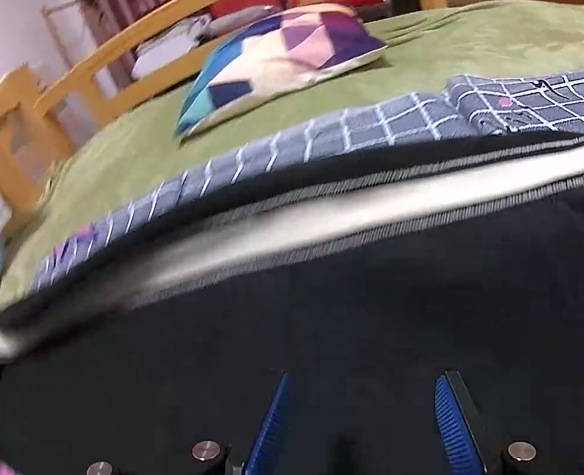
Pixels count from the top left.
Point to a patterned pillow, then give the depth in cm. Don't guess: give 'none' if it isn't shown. (x=279, y=56), 55.7 cm
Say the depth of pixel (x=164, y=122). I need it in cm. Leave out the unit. 74.7
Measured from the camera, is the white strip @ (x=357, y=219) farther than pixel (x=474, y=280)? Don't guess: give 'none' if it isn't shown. Yep.
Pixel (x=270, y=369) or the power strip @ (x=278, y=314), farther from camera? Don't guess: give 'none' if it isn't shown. none
